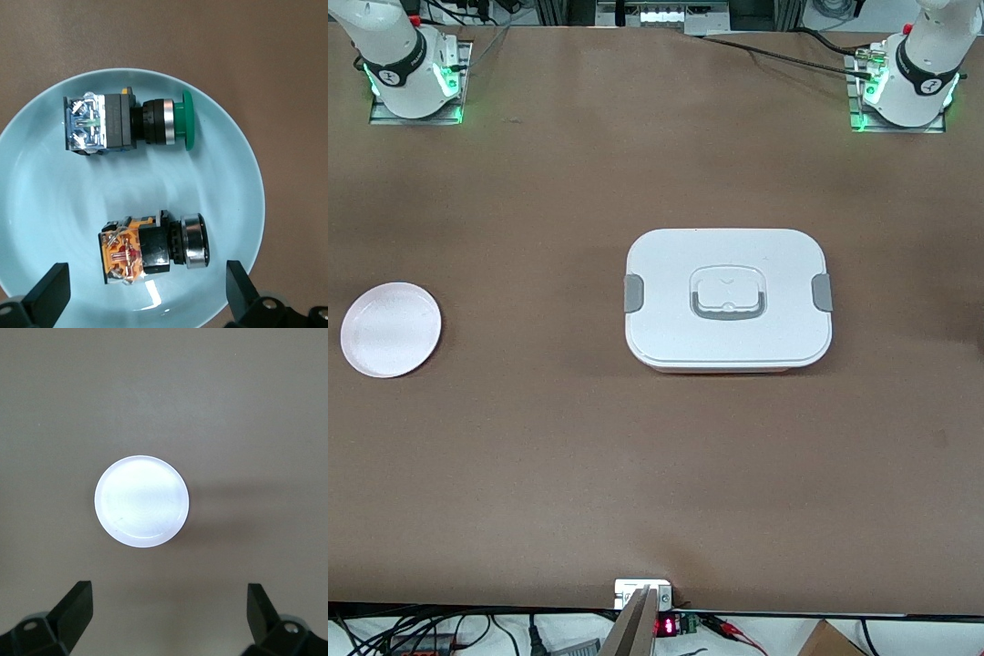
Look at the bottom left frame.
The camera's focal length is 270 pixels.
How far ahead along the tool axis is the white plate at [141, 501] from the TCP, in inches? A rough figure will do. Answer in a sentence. Counting only the direction the gripper points, the white plate at [141, 501] is ahead of the jaw tips by 15 inches.
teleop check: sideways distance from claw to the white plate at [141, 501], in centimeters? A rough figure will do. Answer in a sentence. The sideways correction needed to align the end effector with the white plate at [141, 501] is 8 centimeters left.
